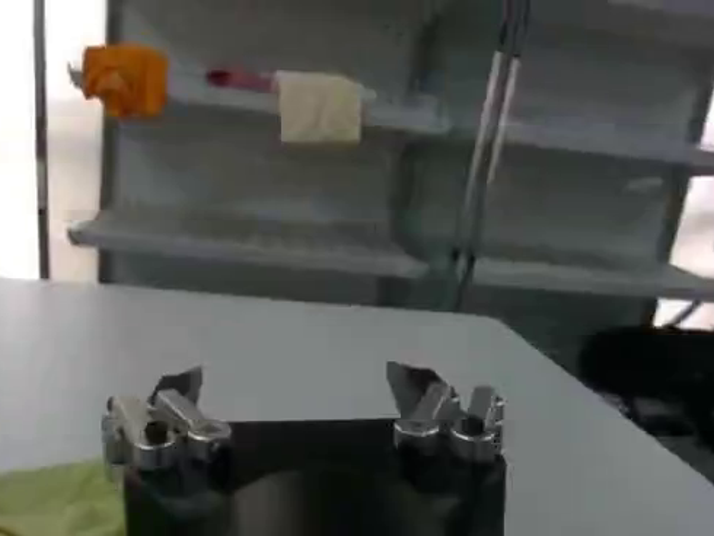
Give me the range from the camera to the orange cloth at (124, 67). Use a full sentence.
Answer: Seen from the camera, the orange cloth at (124, 67) lies at a depth of 104.2 cm.
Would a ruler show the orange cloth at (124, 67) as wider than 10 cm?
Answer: yes
